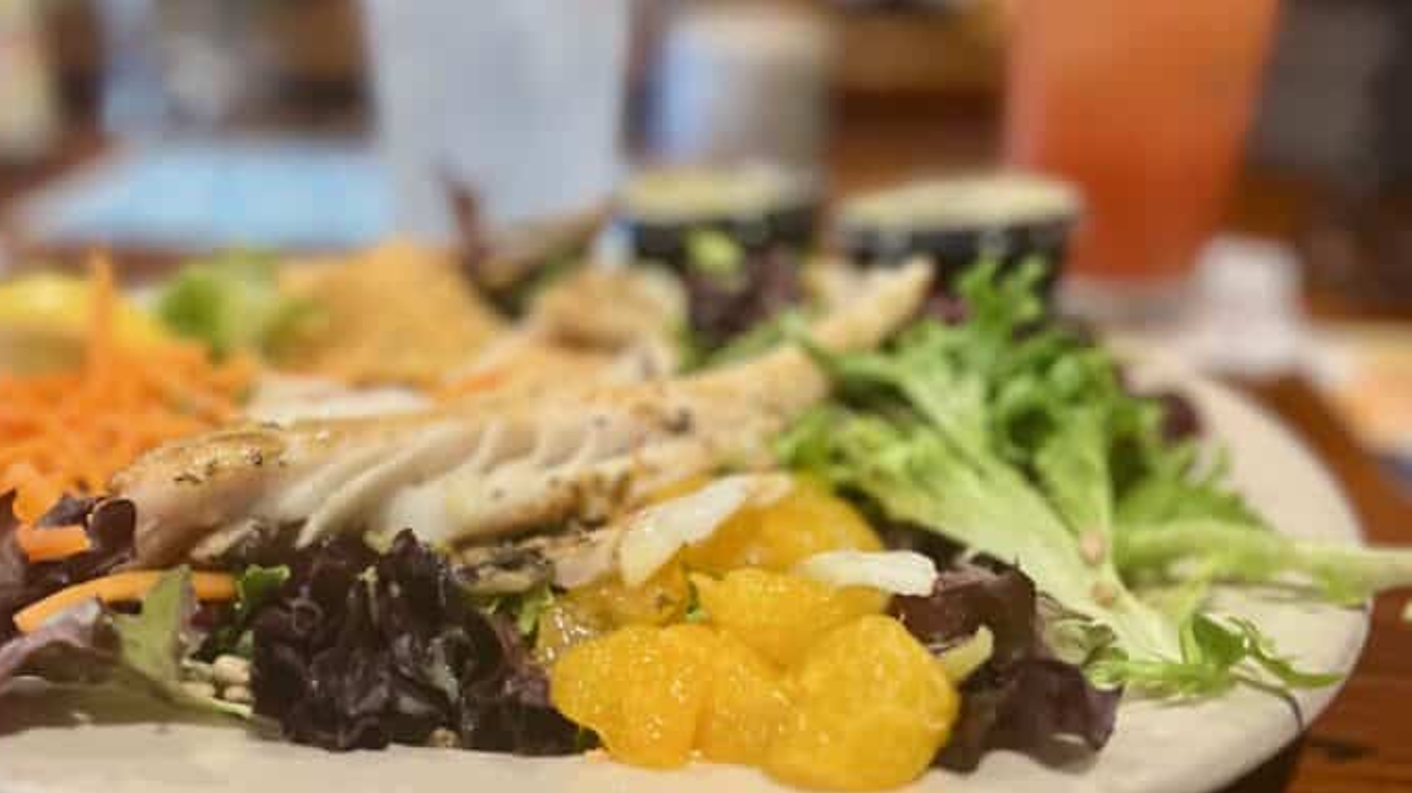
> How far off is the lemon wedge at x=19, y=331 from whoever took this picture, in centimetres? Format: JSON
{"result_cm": 68}
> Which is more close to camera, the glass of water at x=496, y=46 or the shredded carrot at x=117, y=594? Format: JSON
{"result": "shredded carrot"}
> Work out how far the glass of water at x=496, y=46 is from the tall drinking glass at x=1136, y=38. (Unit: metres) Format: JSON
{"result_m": 0.19}
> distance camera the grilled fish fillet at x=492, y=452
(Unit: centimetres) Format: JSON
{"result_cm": 60}
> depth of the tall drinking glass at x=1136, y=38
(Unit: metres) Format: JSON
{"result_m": 0.87}
